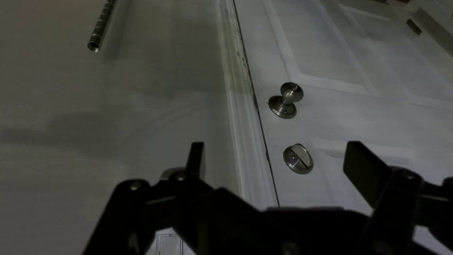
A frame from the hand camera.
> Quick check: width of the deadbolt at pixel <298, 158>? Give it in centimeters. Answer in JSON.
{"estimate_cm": 5}
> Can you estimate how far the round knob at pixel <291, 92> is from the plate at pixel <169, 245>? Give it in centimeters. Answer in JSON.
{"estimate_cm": 38}
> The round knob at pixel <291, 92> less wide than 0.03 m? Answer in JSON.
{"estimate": false}
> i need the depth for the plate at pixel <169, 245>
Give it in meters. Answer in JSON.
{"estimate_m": 0.34}
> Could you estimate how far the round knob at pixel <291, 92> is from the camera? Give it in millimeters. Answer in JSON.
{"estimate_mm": 558}
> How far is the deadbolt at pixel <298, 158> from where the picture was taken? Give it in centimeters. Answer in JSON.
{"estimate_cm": 50}
